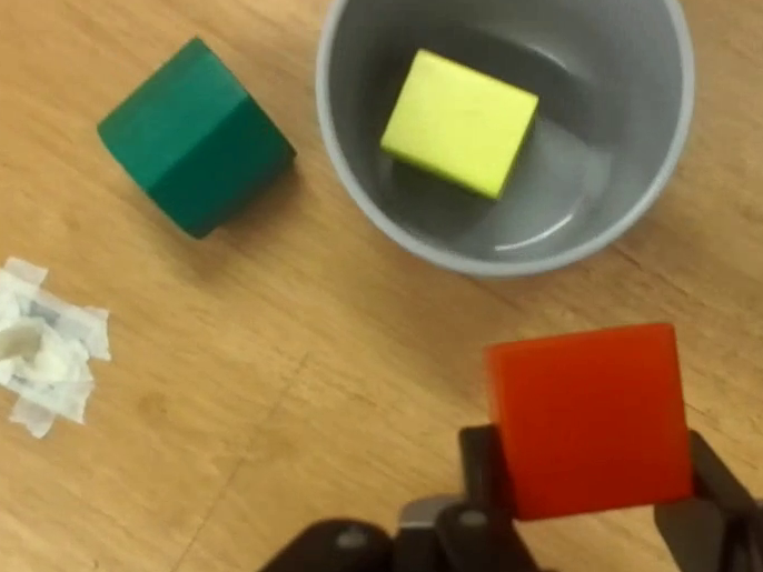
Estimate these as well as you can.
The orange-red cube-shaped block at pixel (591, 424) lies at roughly 14 cm from the camera.
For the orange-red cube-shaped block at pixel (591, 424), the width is 3 cm.
